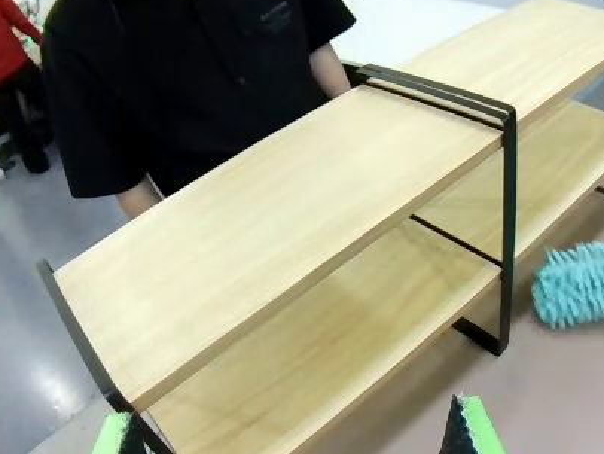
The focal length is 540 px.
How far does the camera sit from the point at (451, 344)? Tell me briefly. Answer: The camera sees the point at (451, 344) at a depth of 28.0 in.
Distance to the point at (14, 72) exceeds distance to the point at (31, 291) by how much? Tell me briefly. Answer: The point at (14, 72) is farther from the camera than the point at (31, 291) by 15.3 in.
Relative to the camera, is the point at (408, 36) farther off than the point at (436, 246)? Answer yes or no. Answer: Yes.
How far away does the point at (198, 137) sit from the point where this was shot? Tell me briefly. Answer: The distance from the camera to the point at (198, 137) is 28.6 in.
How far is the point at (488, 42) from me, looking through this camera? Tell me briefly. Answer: The point at (488, 42) has a depth from the camera of 25.1 in.
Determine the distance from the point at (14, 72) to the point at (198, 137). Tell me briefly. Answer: Straight-line distance, the point at (14, 72) to the point at (198, 137): 109.6 in.
